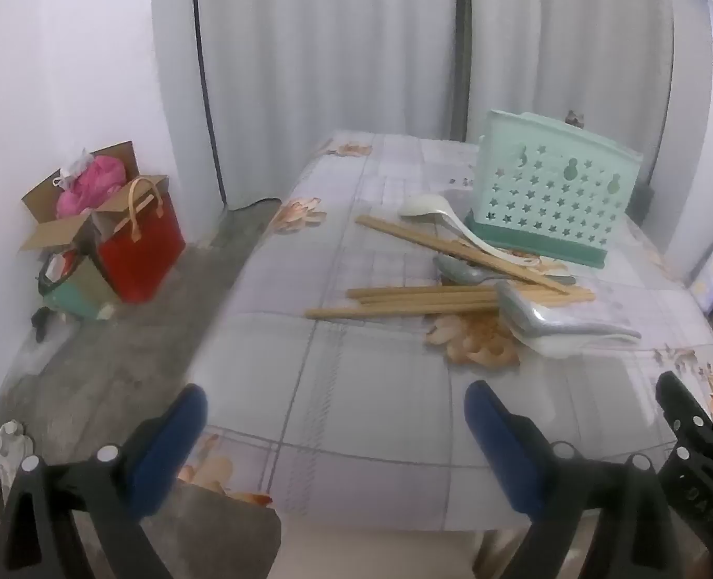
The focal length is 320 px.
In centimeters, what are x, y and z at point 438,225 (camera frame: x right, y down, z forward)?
(9.3, -7.3, 35.2)

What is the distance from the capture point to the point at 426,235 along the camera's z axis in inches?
12.80

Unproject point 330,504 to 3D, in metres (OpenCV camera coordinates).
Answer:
(-0.012, 0.113, 0.140)

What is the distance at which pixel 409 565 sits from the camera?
11.8cm

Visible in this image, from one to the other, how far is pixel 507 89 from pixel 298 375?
1186mm

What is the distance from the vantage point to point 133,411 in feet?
2.10

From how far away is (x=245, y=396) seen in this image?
0.19m

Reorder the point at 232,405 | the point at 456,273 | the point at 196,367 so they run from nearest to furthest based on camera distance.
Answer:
1. the point at 232,405
2. the point at 196,367
3. the point at 456,273

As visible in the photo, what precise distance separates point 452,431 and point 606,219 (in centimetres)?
29.1

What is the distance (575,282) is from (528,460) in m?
0.30

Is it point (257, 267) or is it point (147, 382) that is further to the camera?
point (147, 382)

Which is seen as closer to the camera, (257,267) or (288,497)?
(288,497)

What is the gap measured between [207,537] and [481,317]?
64.8 cm

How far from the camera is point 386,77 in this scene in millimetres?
968

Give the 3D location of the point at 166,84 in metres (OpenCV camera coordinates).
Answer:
(-0.623, -0.698, 0.771)

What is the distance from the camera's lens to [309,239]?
12.64 inches

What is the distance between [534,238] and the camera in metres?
0.31

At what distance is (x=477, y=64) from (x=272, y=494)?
1.19 metres

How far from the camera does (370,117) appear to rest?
1.09m

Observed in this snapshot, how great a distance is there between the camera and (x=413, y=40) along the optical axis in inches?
34.41

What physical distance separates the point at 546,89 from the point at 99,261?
5.919ft

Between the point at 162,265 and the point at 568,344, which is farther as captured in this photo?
the point at 162,265

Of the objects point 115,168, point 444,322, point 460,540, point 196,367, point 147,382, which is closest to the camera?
point 460,540
